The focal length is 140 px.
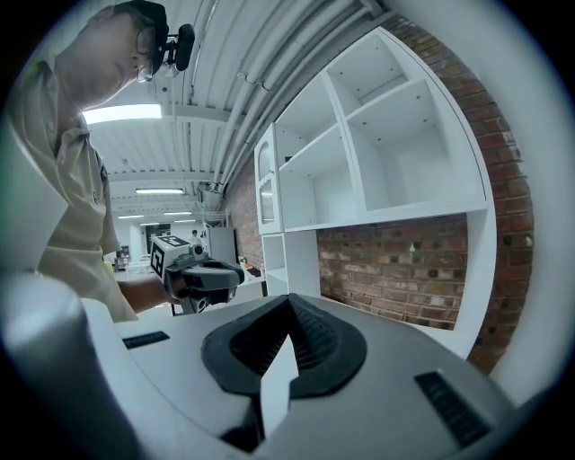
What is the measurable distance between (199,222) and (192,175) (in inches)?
64.89

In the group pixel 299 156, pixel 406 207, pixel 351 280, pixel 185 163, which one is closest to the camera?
pixel 406 207

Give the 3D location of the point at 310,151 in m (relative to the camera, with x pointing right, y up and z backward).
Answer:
(0.083, 0.326, -0.515)

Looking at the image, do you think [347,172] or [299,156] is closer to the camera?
[299,156]

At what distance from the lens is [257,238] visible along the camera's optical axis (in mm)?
1855

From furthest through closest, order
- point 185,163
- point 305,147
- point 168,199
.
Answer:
point 168,199, point 185,163, point 305,147

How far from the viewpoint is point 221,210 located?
4.024m

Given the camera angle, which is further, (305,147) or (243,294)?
(243,294)

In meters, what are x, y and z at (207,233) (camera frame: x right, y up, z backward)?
(-1.636, -0.067, -2.451)

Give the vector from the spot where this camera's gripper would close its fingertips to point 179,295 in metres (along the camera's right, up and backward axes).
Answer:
(-0.187, -0.061, -0.077)

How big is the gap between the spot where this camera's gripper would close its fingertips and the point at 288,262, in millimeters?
582

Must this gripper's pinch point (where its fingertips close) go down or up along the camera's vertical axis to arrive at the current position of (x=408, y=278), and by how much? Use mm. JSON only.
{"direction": "down", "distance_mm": 165}

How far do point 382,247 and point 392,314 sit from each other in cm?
34.6

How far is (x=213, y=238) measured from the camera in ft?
8.215

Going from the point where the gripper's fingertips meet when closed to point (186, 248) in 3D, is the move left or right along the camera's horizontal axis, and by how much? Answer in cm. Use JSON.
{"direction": "left", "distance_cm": 19.7}

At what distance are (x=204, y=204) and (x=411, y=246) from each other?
480.6 centimetres

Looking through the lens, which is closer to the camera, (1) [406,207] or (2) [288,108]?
(1) [406,207]

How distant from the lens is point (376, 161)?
0.425 meters

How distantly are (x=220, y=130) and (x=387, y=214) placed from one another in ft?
8.248

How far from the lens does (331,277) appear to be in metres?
0.844

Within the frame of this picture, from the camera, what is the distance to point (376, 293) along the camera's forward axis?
1.948 ft

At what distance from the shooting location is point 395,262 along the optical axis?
522mm

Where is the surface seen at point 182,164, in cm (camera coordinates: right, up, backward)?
(-239.4, 144.6, -238.4)

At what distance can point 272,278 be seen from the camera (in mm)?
889

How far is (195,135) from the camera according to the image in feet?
5.547

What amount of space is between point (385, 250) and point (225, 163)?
9.675 feet

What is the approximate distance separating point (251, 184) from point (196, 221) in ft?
10.267
